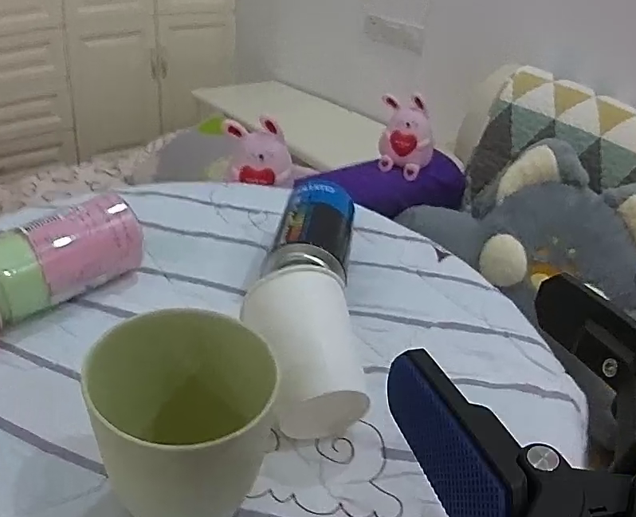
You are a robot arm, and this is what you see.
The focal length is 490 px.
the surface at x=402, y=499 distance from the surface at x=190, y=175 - 44.6 in
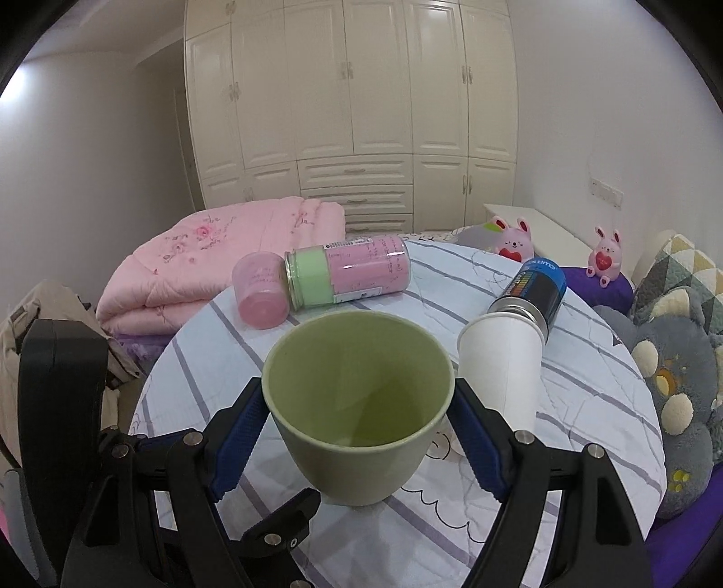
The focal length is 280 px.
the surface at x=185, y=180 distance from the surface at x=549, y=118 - 142.5 in
